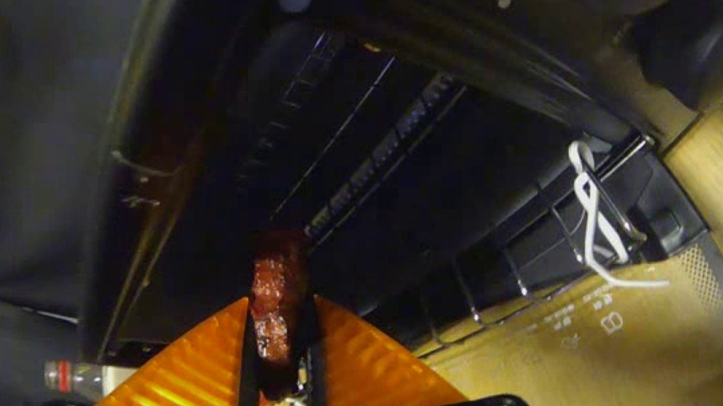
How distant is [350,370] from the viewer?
0.11 m

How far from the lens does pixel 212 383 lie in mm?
95

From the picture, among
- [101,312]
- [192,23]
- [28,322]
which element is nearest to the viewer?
[192,23]

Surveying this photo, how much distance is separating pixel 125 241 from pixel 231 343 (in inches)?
1.94

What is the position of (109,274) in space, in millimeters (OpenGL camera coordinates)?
(-64, -24, -98)

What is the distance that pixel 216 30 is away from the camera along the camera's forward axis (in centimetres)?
4.7

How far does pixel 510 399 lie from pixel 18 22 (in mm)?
469

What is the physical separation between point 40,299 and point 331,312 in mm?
682

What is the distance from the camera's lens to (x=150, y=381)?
0.09m

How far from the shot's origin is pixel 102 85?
0.36 metres

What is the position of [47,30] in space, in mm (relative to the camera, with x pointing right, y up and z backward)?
(-294, 176, -295)

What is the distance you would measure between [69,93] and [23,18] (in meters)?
0.11

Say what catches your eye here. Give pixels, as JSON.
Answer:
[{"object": "electric oven", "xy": [352, 74]}]

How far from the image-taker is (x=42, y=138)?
391 mm

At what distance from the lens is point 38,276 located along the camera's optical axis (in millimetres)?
536

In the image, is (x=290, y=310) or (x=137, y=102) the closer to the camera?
(x=137, y=102)

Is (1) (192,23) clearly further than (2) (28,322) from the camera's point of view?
No

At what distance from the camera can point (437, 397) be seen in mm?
94
